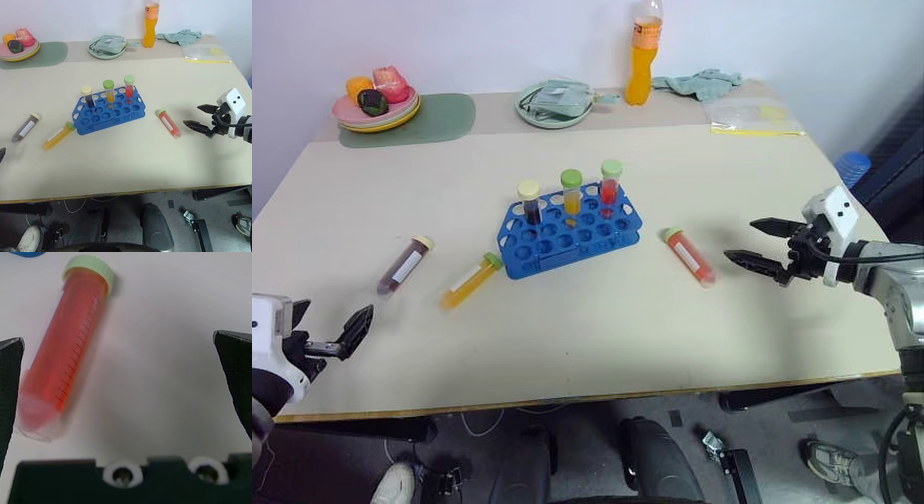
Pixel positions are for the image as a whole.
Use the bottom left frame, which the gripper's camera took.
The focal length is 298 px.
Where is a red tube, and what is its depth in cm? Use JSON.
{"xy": [71, 352], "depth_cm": 16.5}
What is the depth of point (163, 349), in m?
0.191
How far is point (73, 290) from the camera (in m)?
0.184
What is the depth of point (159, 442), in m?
0.160
